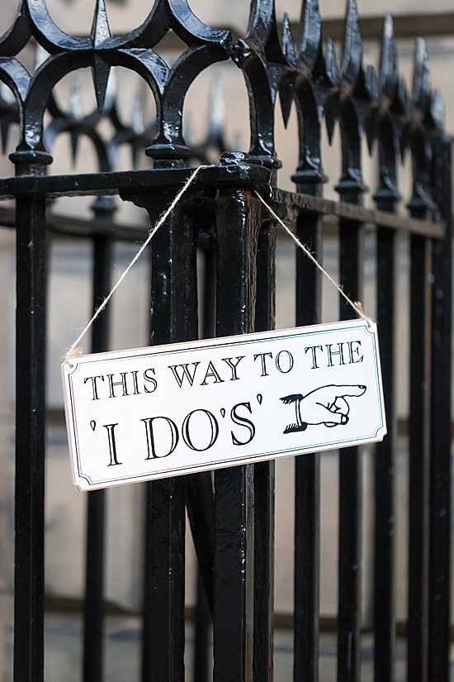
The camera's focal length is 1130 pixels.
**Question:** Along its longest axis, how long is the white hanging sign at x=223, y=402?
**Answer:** ~19.7 cm

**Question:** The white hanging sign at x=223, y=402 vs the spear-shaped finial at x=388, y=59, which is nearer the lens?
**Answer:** The white hanging sign

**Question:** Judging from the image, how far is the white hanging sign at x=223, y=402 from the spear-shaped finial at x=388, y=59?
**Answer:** ~40.6 cm

